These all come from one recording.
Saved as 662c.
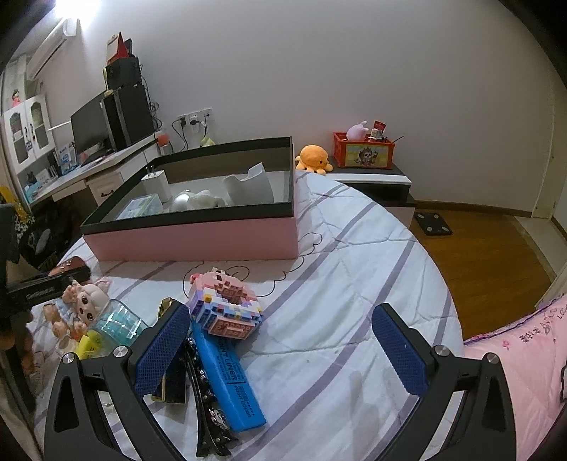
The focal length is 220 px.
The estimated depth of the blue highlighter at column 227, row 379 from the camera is 107 mm.
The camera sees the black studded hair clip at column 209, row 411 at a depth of 97 mm.
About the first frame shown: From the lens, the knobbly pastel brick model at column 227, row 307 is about 128 mm away.
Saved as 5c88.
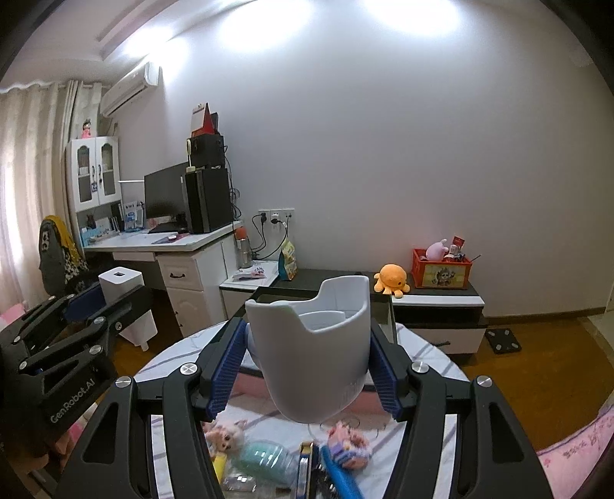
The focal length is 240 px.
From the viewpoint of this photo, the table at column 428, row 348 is 345 mm away.
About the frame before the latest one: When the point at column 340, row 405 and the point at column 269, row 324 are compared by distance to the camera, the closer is the point at column 340, row 405.
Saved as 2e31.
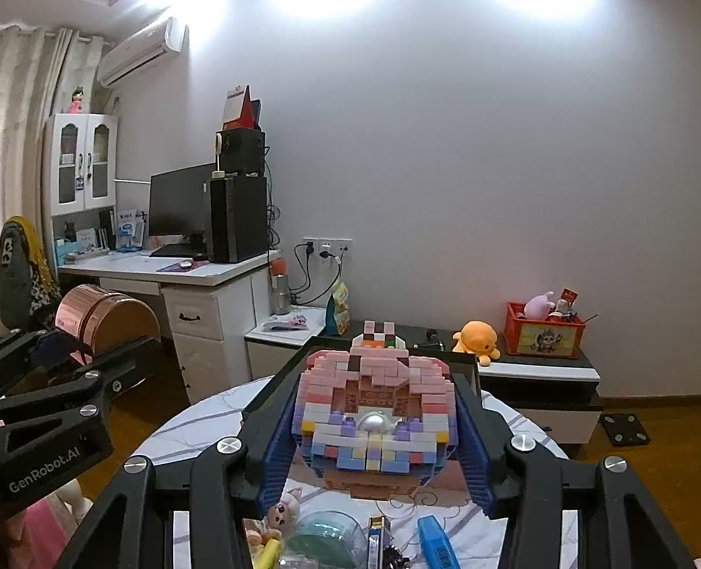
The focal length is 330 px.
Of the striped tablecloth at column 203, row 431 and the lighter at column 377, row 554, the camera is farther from the striped tablecloth.
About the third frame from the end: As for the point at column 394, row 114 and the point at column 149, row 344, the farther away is the point at column 394, row 114.
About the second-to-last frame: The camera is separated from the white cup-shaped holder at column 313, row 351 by 77 mm.
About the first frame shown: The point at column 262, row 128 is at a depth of 1187 mm.
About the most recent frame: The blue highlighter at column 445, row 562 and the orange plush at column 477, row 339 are 1035 mm apart.
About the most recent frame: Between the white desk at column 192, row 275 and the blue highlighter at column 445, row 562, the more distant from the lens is the white desk.
